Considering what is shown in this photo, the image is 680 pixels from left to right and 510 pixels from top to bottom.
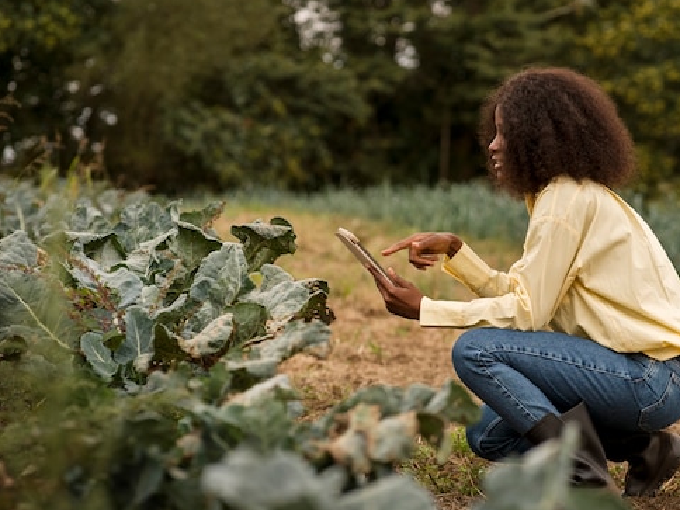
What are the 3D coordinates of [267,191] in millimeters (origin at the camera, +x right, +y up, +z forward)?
(-890, 778, 12648)

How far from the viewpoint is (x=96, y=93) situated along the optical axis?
16.4 metres

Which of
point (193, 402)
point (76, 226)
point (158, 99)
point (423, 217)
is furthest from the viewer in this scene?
point (158, 99)

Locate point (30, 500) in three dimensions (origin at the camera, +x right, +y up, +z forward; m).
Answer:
(-0.48, -0.38, 1.59)

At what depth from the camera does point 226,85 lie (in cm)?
1719

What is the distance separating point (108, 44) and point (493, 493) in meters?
15.4

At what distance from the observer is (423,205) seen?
928 centimetres

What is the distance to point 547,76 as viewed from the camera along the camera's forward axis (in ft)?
8.60

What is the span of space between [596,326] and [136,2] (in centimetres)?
1423

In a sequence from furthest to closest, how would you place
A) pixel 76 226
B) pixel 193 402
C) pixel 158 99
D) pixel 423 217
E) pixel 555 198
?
pixel 158 99
pixel 423 217
pixel 76 226
pixel 555 198
pixel 193 402

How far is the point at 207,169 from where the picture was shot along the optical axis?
17.2 metres

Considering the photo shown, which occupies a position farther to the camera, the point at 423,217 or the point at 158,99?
the point at 158,99

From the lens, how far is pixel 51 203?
4377 mm

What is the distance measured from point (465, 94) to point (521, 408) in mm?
17169

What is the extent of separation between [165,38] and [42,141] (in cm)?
1113

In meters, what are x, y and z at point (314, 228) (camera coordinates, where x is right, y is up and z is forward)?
(-0.22, 0.22, 8.62)

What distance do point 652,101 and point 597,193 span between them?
626 inches

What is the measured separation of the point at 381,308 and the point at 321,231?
2819 millimetres

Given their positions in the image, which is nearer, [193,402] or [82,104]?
[193,402]

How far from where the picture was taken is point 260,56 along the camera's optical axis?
57.4 ft

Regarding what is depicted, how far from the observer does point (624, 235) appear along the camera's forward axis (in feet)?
8.13

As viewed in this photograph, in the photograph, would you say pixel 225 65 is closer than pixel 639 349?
No

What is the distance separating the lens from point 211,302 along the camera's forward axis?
2520mm
